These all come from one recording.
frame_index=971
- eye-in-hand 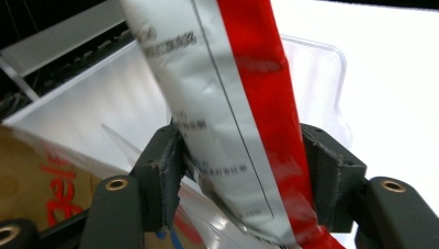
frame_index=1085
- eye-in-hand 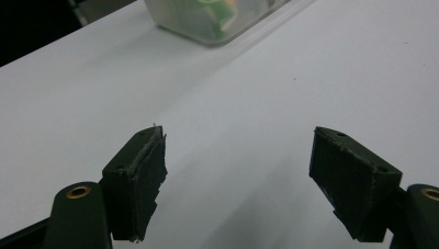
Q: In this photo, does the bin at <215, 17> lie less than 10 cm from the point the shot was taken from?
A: Nope.
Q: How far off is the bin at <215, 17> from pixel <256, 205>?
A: 17.4 cm.
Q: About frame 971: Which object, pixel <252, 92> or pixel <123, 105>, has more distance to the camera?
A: Pixel <123, 105>.
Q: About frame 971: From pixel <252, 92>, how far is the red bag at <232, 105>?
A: 0.7 cm.
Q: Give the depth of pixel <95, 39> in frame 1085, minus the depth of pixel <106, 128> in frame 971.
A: 16.6 cm.
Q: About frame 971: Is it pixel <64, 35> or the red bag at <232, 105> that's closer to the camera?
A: The red bag at <232, 105>.
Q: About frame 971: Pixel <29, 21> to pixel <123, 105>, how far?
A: 165.4 cm.
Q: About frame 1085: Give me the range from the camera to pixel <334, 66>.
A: 21.2 cm.
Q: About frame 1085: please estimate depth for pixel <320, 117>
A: 17.8 cm.
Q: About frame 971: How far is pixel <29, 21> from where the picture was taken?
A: 134.0 cm.
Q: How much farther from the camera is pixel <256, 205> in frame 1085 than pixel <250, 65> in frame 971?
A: 7.8 cm.
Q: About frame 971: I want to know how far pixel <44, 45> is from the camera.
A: 125.8 cm.
